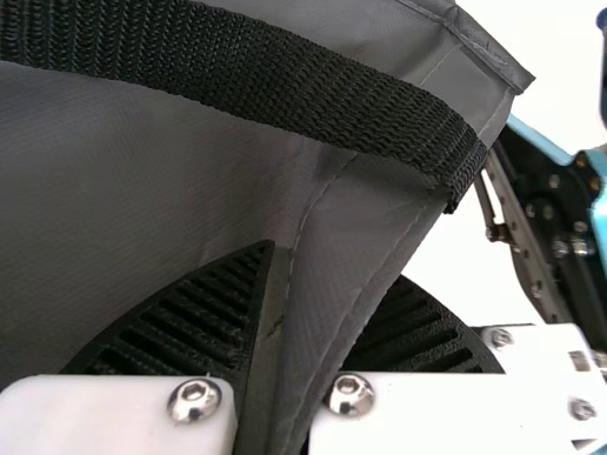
Operator: How big is the depth gap between pixel (539, 126) and pixel (427, 259)?
Robot: 6.4 inches
Operator: How far apart, point to point, are pixel (584, 140) and pixel (488, 293)?
Robot: 14.0 inches
Operator: which is nearer, pixel (488, 293) or pixel (546, 69)
Robot: pixel (488, 293)
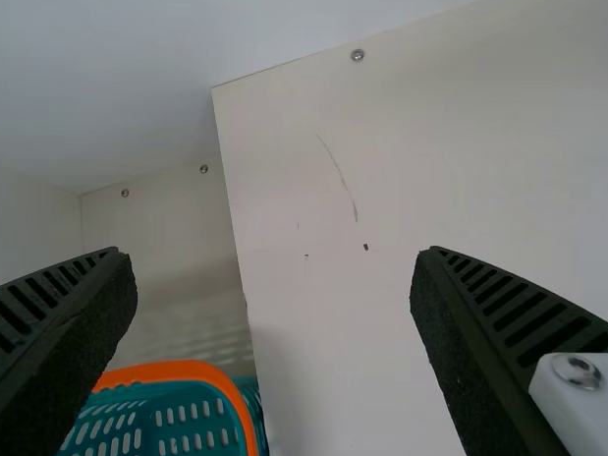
Operator: How big is the depth gap between pixel (466, 23) and pixel (603, 227)?
Robot: 2.8 inches
Operator: How far apart, point to point, are the table near (320, 319) and pixel (422, 450)?
Robot: 5.4 inches
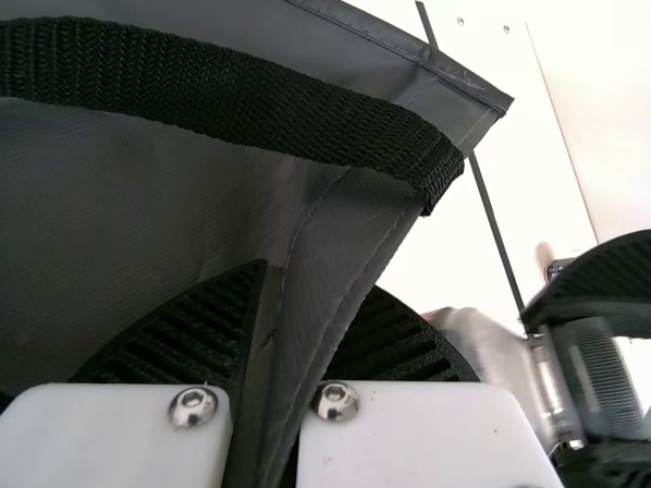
Operator: How big is the depth gap between pixel (166, 234) and the black woven handle near (222, 95)?
Robot: 1.3 inches
Operator: How far apart, point to point, are the black woven handle near (222, 95) and pixel (574, 228)?
Robot: 27.4 inches
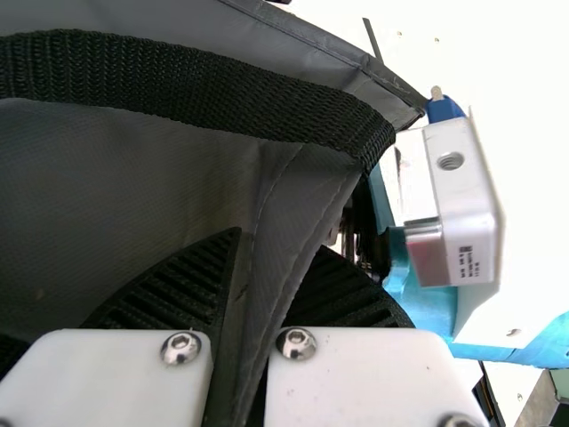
Operator: How far apart, point to point, are pixel (414, 52) and pixel (363, 44)?
Robot: 5.8 inches
